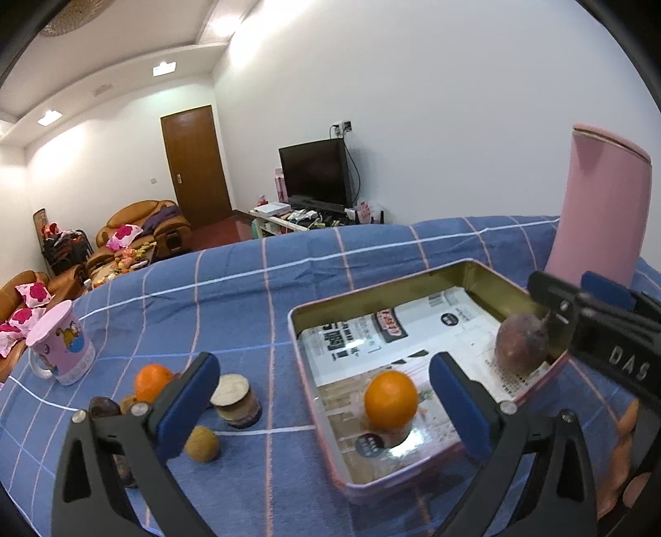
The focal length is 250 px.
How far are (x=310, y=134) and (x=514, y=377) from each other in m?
2.018

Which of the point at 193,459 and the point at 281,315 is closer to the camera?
the point at 193,459

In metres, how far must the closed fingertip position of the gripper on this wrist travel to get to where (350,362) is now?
0.082

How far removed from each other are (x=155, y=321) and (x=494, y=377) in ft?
1.210

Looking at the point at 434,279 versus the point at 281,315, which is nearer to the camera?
the point at 434,279

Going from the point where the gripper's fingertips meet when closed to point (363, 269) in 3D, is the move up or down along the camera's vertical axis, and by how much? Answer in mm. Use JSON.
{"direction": "up", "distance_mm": 49}

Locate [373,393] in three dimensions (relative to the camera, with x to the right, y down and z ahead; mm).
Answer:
(32, 70, 147)

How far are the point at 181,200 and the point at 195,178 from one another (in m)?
0.425

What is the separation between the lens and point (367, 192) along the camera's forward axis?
1509mm

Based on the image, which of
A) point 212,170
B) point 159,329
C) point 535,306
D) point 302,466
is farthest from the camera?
point 212,170

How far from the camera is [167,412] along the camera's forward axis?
0.062m

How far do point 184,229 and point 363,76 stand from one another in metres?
2.662

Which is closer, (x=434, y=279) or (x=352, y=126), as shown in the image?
(x=434, y=279)

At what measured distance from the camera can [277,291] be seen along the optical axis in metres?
0.269

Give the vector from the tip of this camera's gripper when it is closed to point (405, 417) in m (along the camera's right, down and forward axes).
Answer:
(0.051, 0.047, 0.002)

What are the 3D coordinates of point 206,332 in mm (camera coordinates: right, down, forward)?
(-128, 55, 254)

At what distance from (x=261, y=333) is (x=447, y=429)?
0.192m

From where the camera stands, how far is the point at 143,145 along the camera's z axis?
2.810 meters

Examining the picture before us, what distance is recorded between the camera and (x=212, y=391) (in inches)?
3.68

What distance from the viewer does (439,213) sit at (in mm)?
1153

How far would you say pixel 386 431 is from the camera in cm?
14.4

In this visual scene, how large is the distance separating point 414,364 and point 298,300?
5.27 inches

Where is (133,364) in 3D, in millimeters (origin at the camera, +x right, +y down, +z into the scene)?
(-217, 94, 217)

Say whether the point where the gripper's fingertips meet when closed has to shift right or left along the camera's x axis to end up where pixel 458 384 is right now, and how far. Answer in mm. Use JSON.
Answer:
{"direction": "right", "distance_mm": 51}

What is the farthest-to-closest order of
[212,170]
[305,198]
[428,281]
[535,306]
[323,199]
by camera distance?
[212,170] > [305,198] > [323,199] > [428,281] > [535,306]

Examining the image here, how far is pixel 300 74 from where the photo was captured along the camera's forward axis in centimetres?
149.0

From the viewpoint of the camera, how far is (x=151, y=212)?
2.973 m
